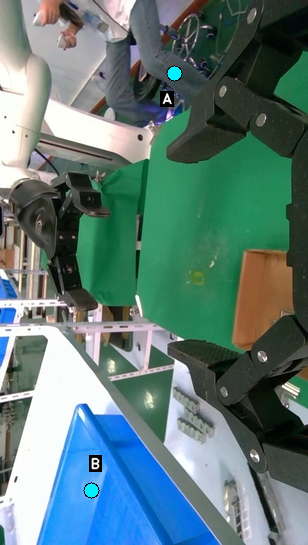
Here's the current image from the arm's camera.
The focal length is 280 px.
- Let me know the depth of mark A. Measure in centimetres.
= 157.9
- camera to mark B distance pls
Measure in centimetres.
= 41.6
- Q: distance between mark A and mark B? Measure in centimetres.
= 187.7
